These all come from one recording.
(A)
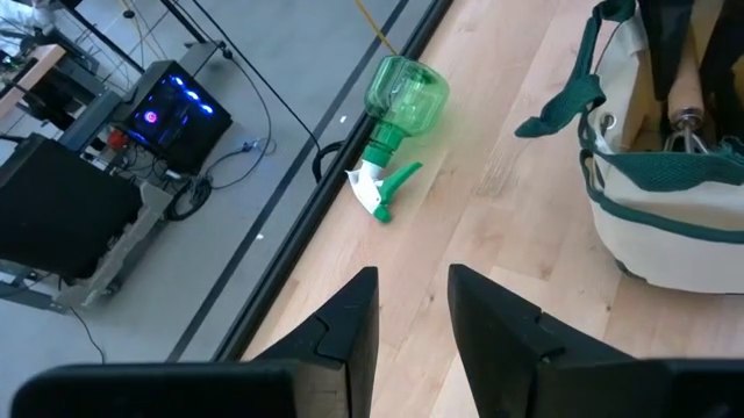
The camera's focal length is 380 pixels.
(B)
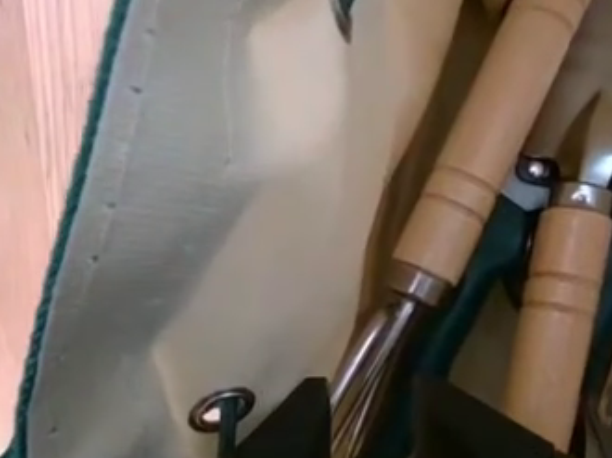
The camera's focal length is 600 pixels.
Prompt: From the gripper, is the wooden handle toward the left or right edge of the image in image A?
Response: right

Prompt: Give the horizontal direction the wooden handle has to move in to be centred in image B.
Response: left

